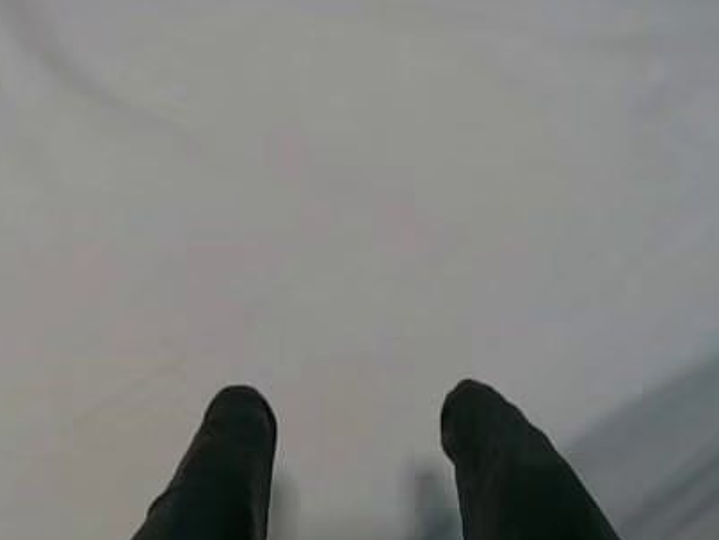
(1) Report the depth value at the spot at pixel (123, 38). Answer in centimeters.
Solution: 27.1 cm
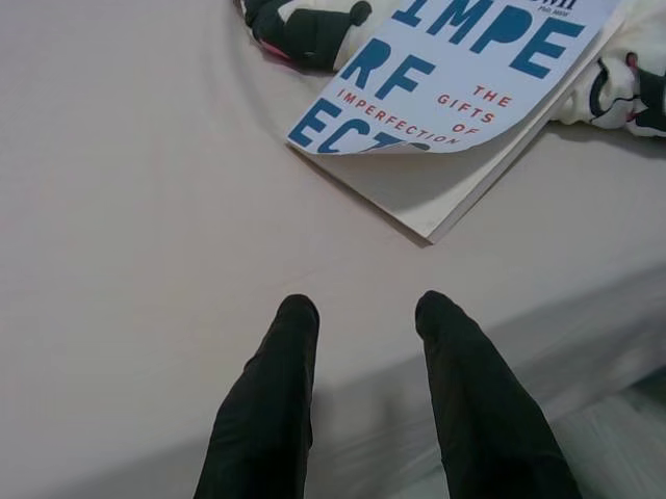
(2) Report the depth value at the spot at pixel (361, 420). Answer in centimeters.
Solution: 23.2 cm
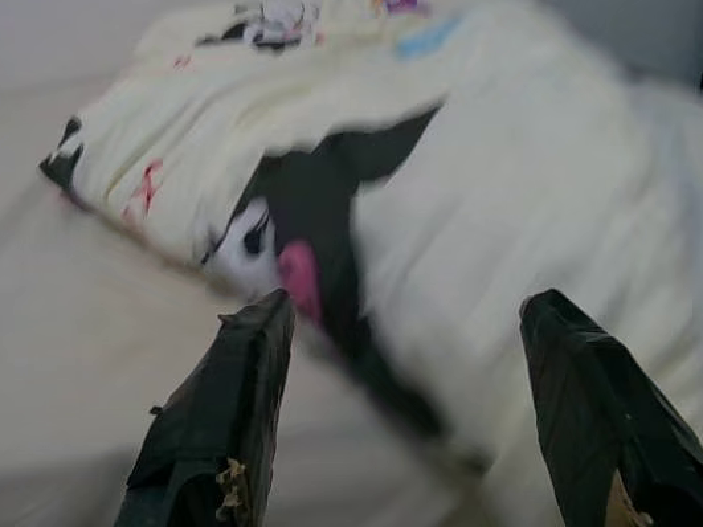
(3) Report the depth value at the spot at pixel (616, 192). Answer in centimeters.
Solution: 22.1 cm
